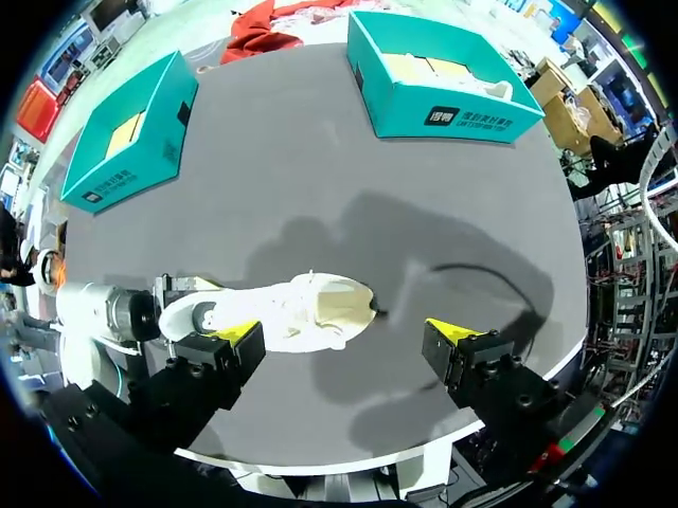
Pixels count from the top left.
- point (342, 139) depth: 373 millimeters
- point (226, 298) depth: 257 millimeters
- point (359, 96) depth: 393 millimeters
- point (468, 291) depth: 342 millimeters
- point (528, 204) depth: 379 millimeters
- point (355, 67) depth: 375 millimeters
